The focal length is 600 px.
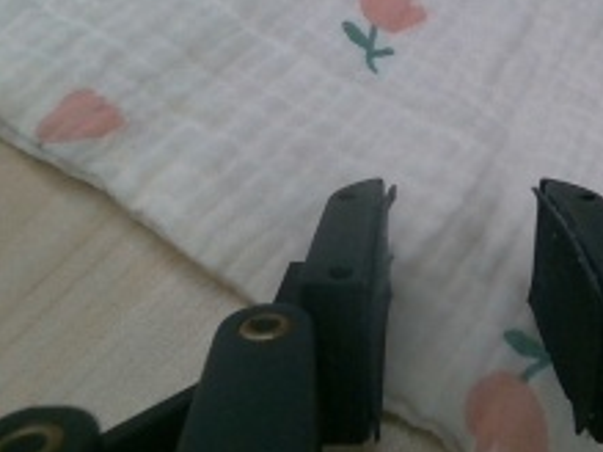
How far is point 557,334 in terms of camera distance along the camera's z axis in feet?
0.274

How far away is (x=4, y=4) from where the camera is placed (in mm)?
145

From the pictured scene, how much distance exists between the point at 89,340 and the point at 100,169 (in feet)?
0.113

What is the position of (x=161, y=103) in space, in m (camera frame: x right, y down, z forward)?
(-0.029, -0.026, 0.134)

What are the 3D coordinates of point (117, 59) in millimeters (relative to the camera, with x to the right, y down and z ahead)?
(-40, -37, 139)

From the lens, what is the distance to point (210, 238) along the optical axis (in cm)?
12.0

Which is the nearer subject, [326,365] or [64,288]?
[326,365]

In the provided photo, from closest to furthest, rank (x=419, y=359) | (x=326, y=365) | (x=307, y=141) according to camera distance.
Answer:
(x=326, y=365)
(x=419, y=359)
(x=307, y=141)

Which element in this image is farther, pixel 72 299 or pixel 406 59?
pixel 406 59

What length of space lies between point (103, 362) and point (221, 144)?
48mm

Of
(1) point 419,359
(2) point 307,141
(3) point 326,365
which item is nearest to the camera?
(3) point 326,365

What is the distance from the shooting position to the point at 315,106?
13.5 cm

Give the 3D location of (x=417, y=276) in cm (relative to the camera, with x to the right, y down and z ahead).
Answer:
(2.3, 1.0, 11.7)

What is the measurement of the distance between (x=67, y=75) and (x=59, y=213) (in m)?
0.034

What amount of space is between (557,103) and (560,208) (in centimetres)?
6.3

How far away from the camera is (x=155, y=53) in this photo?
140 millimetres

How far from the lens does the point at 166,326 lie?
0.112 m

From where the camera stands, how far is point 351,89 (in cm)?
13.7

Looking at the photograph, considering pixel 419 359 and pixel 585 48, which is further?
pixel 585 48

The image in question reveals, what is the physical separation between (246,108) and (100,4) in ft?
0.148

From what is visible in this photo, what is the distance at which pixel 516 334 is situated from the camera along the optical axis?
0.111 meters

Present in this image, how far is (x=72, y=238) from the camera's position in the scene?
0.392 ft
